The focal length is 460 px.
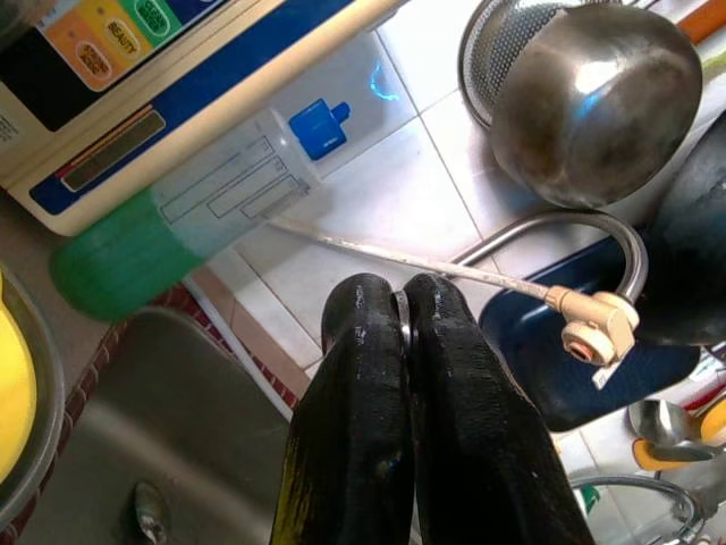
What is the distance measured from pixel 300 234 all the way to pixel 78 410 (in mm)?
272

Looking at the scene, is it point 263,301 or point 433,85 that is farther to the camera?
point 263,301

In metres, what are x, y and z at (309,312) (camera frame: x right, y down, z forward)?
(-0.066, 0.048, 0.539)

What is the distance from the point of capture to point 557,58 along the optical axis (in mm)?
357

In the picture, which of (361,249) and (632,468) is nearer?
(361,249)

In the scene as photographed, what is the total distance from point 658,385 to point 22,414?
71.2cm

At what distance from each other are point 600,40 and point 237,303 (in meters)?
0.418

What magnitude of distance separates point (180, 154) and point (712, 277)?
1.536ft

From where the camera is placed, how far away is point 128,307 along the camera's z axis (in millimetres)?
293

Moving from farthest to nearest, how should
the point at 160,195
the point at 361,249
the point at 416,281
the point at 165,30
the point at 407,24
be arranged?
the point at 361,249 → the point at 407,24 → the point at 160,195 → the point at 165,30 → the point at 416,281

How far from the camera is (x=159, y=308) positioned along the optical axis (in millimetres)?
379

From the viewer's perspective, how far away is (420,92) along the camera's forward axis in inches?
17.45

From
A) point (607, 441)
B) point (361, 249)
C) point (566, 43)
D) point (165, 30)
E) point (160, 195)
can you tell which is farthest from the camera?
point (607, 441)

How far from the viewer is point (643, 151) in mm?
384

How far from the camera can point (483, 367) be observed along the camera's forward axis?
0.068 meters

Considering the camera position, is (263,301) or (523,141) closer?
(523,141)

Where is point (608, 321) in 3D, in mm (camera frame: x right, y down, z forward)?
(192, 39, 356)

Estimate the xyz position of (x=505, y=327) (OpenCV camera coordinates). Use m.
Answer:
(0.173, 0.068, 0.562)

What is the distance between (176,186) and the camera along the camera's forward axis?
0.261 m

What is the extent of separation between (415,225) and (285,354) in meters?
0.220

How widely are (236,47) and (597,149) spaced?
296 millimetres

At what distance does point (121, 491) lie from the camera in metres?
0.417

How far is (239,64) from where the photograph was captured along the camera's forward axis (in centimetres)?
23.7
